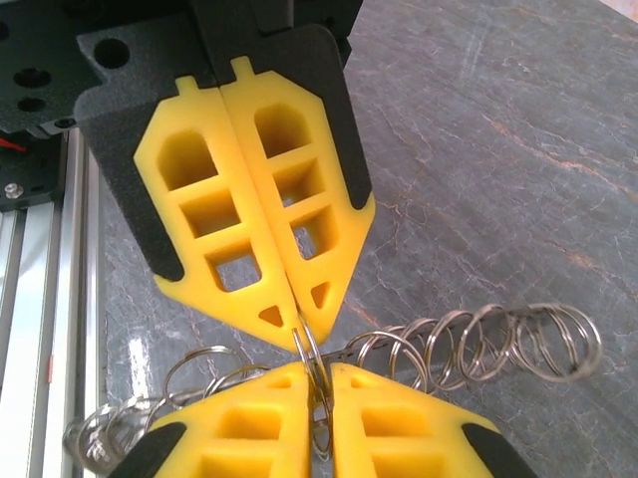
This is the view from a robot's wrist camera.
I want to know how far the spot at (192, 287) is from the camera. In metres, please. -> 0.083 metres
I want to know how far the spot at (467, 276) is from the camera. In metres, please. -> 0.299 metres
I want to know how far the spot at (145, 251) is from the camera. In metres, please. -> 0.079 metres
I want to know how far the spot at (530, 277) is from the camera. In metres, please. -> 0.298 metres
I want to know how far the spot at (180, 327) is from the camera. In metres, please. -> 0.275 metres
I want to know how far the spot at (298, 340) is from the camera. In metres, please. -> 0.091 metres
